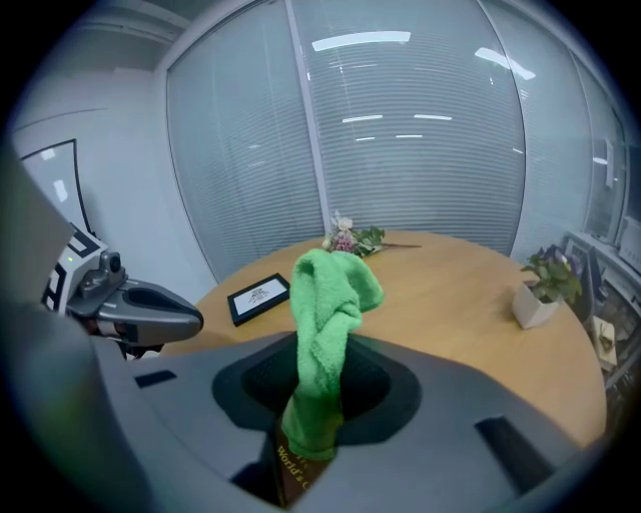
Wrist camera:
Q: i need the depth for the cloth seen at 327,340
(Unit: centimetres) Round it. Say it as you would aloud.
A: Eight centimetres.
Q: what depth is the point at 204,168 at
(Unit: centimetres) Round it. Say it as you would aloud.
A: Seventy-three centimetres.
Q: Camera distance of the point at 282,326? (Unit: centimetres) Round it. Say it as you would aloud.
A: Twenty-six centimetres.
Q: The point at 279,335 is how far from the camera? (Unit: centimetres) Round it. Say it as you would aloud.
A: Nine centimetres.
